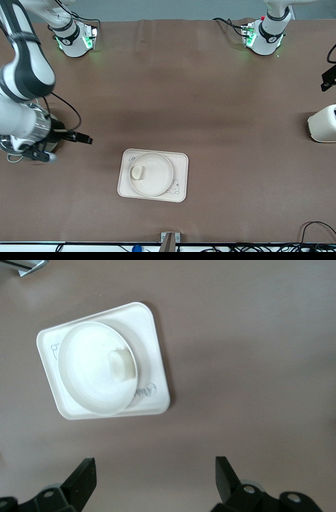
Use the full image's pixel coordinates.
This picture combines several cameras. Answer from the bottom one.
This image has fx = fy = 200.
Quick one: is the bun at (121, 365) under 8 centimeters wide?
yes

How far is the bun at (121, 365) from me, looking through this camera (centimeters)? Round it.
Around 42 centimeters.

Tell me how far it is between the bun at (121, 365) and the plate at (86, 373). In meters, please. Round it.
Close to 0.10 meters.

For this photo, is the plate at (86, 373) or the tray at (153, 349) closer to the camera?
It looks like the tray is nearer.

